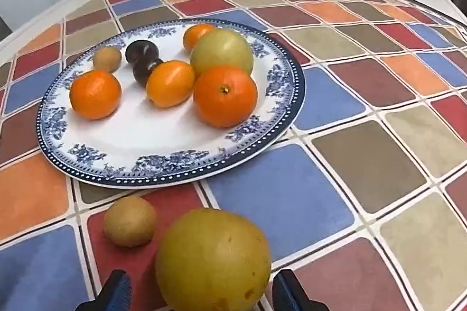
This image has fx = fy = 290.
If a photographer sorted just the yellow round fruit at pixel (211,258) and the small orange fruit at pixel (96,91) into near and far layers, would the small orange fruit at pixel (96,91) go in the foreground or the background?
=> the background
What sign is the blue-and-white patterned plate at pixel (143,145)'s horizontal offset from centre if rightward counts as positive, negative or positive?
=> negative
If a laser pointer's dot moved from the small tan fruit at pixel (130,220) to the yellow round fruit at pixel (211,258) on a screen displaying this picture, would it travel right or left?
=> right
To avoid crossing, the arm entering from the image's left edge should take which object, the small tan fruit at pixel (130,220) or the yellow round fruit at pixel (211,258)?
=> the small tan fruit
